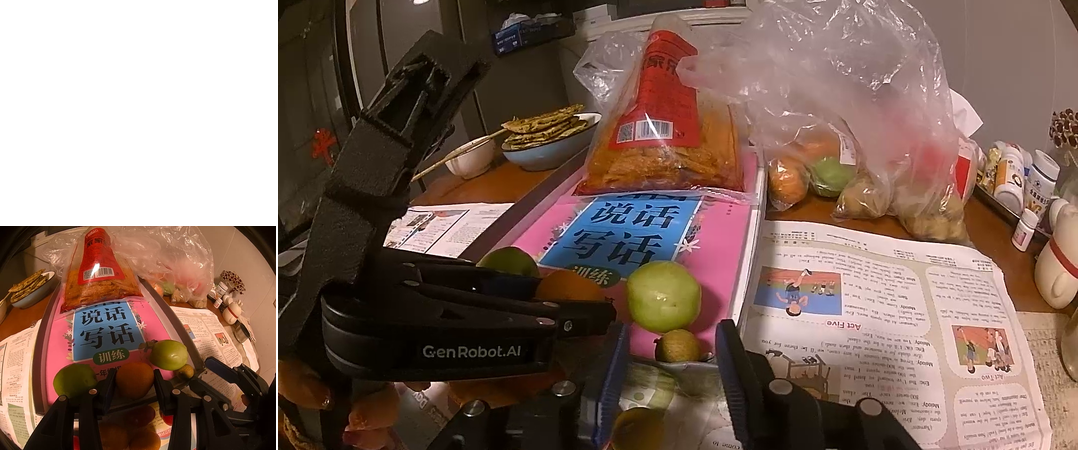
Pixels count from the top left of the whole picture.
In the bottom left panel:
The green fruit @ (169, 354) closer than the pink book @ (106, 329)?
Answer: Yes.
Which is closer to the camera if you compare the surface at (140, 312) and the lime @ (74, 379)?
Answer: The lime @ (74, 379).
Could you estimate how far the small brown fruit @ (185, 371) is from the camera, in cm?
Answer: Approximately 12.5 cm.
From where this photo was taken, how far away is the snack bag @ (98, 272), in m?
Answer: Approximately 0.158 m.
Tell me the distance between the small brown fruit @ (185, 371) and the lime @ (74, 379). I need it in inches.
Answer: Approximately 5.1 in.
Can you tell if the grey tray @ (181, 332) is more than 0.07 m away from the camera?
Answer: Yes.
